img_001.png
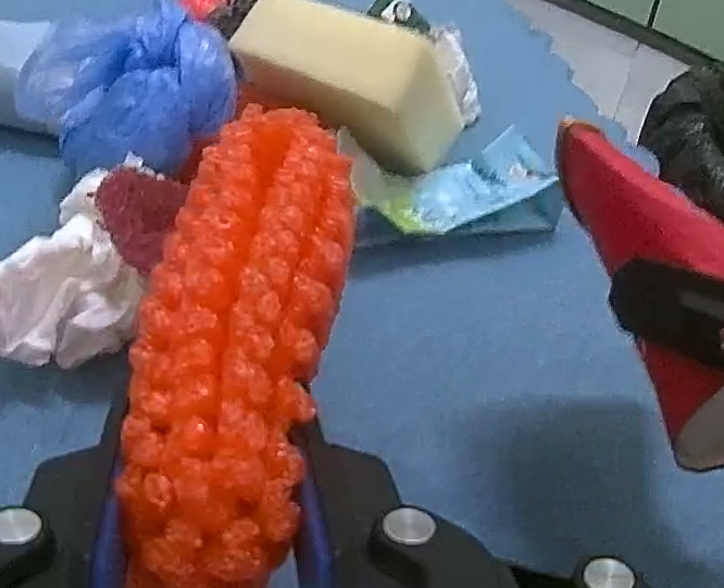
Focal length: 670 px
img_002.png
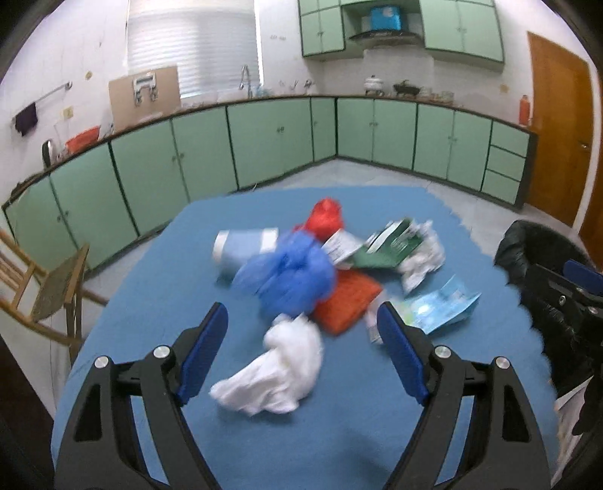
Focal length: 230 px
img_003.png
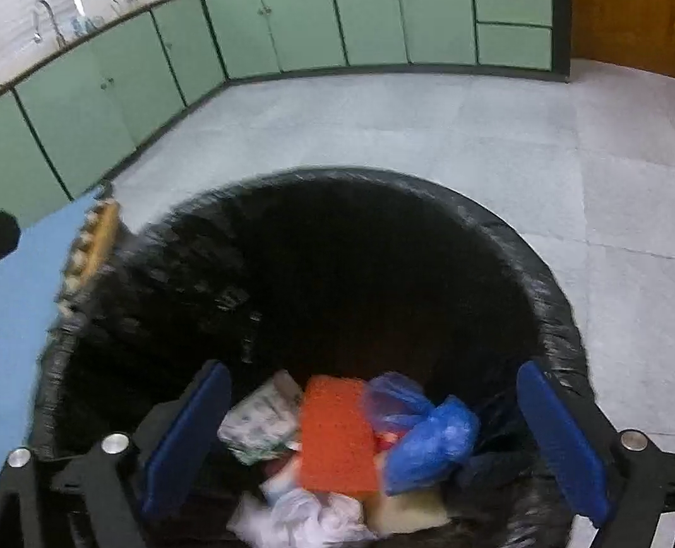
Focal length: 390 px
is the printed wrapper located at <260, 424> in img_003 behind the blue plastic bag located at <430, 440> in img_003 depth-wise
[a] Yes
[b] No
[a] Yes

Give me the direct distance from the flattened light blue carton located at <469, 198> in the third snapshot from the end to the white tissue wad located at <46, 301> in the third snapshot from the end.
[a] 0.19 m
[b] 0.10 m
[a] 0.19 m

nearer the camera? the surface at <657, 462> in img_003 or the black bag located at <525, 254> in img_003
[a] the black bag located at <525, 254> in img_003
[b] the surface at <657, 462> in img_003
[b] the surface at <657, 462> in img_003

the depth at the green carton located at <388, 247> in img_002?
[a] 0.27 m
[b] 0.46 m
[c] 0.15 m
[a] 0.27 m

